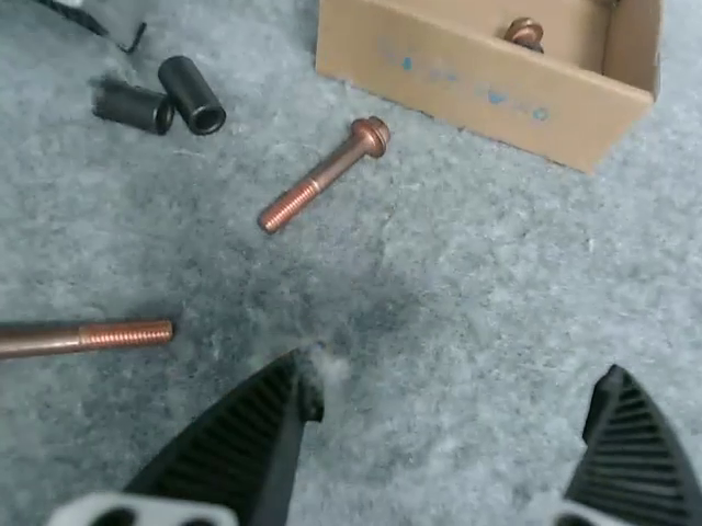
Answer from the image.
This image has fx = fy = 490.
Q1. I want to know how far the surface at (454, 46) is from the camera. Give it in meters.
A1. The surface at (454, 46) lies at roughly 0.212 m from the camera.

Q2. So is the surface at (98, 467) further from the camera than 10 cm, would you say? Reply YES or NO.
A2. YES.

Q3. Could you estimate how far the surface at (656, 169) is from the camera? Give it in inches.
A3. The camera sees the surface at (656, 169) at a depth of 10.3 in.

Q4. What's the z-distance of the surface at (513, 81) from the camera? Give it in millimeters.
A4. The distance from the camera to the surface at (513, 81) is 217 mm.

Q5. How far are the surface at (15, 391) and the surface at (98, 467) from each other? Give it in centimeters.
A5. A string stretched from the surface at (15, 391) to the surface at (98, 467) would measure 3.9 cm.

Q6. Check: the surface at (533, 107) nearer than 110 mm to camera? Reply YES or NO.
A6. NO.

